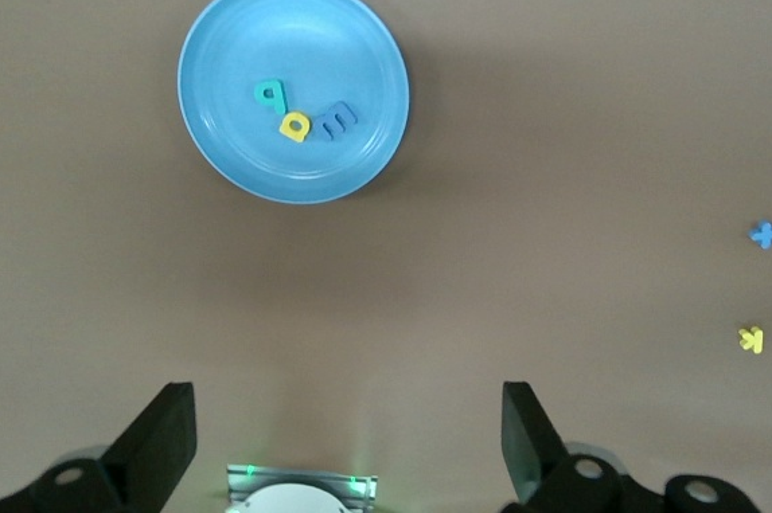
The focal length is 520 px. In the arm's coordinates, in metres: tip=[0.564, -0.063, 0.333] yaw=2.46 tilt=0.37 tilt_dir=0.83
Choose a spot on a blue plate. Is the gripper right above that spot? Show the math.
Blue plate: pixel (300, 32)
Going straight down, the gripper lands at: (377, 101)
Offset right in the picture ~ -0.065 m
Offset up in the picture ~ 0.059 m
Picture right, in the arm's axes = (cos(yaw), sin(yaw)) = (cos(2.46), sin(2.46)) = (-0.777, 0.630)
Picture up, in the arm's axes = (-sin(yaw), cos(yaw)) = (-0.630, -0.777)
Move = offset right * picture right + offset up * picture up = -0.065 * (-0.777, 0.630) + 0.059 * (-0.630, -0.777) = (0.013, -0.087) m
New position = tip + move = (0.564, -0.063) + (0.013, -0.087) = (0.577, -0.150) m
Length of the move = sqrt(0.013**2 + (-0.087)**2) = 0.088 m
Lined up (within 0.02 m)? 0.088 >= 0.02, so no
